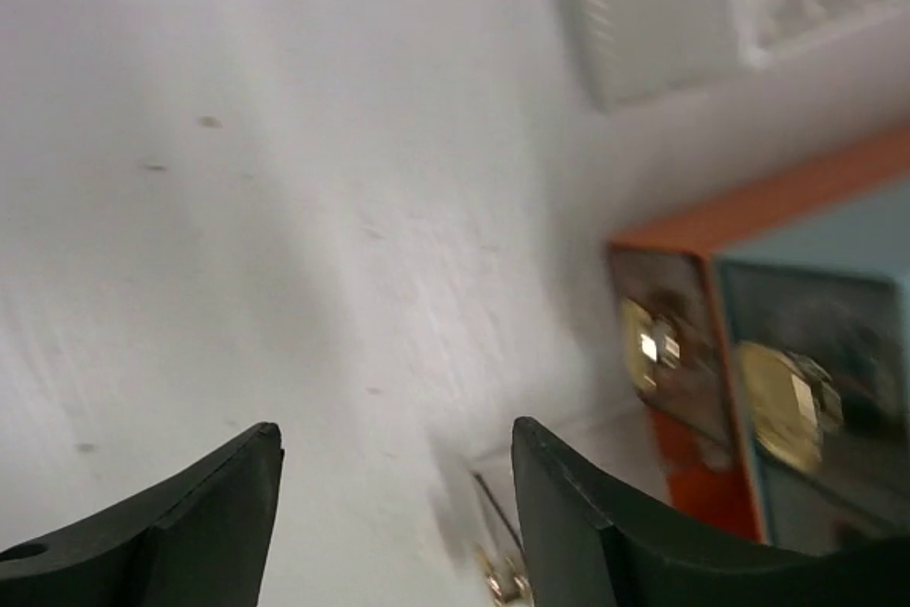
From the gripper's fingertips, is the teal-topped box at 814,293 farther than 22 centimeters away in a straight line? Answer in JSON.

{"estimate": false}

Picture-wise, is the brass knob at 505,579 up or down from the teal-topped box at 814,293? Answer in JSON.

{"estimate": "down"}

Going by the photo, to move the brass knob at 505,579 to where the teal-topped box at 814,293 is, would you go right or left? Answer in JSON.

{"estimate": "right"}

